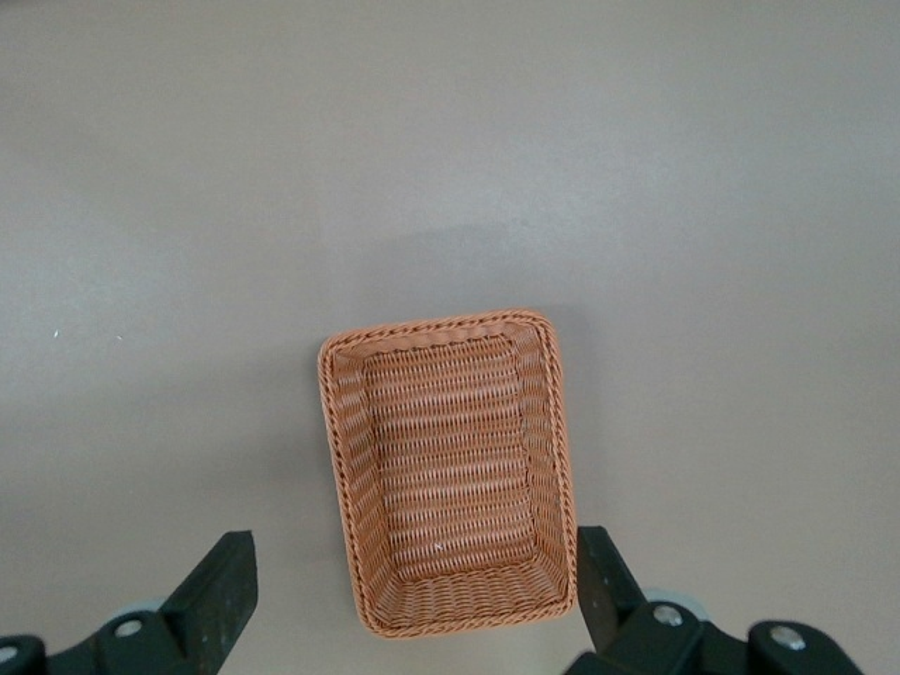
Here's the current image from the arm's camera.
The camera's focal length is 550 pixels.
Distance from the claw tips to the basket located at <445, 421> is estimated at 446 mm.
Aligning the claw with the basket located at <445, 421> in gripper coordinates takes 6 mm to the right and 82 mm down.
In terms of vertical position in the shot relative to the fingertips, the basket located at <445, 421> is further up.
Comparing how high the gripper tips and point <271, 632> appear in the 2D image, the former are higher.
